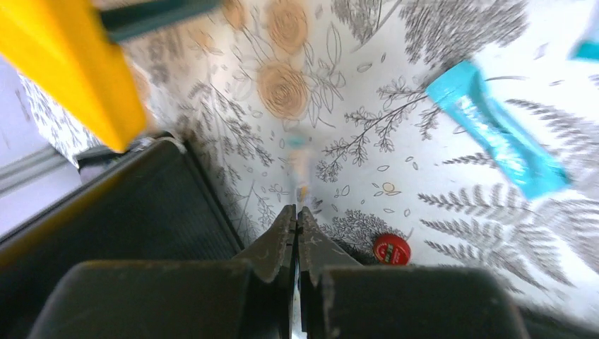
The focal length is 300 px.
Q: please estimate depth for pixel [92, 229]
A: 149 mm
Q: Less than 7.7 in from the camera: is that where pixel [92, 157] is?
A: No
